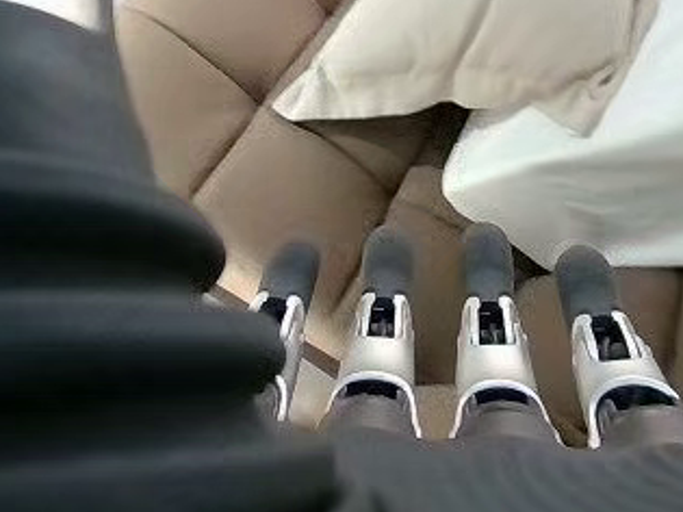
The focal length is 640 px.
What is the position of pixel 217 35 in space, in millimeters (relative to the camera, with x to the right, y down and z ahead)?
(-150, -265, 760)

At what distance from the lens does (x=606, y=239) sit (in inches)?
27.04

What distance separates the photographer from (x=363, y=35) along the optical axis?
74.9cm

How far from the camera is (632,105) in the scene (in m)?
0.57

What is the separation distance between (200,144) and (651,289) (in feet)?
1.69

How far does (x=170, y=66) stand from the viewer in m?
0.74

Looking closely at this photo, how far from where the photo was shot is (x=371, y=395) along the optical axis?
122 millimetres

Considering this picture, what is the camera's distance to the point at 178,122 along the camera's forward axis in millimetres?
735

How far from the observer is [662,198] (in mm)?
592

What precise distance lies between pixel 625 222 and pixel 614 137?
111 mm

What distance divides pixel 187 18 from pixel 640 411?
754 mm

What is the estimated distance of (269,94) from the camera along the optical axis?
781 millimetres

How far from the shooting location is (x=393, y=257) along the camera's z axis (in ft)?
0.52

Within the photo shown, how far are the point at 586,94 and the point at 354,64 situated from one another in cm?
27.5

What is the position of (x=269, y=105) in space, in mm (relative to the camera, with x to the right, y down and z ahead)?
(-88, -184, 775)

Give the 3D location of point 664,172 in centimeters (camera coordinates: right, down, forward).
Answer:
(29.2, -7.5, 56.4)

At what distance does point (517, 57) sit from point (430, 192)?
20.8 centimetres
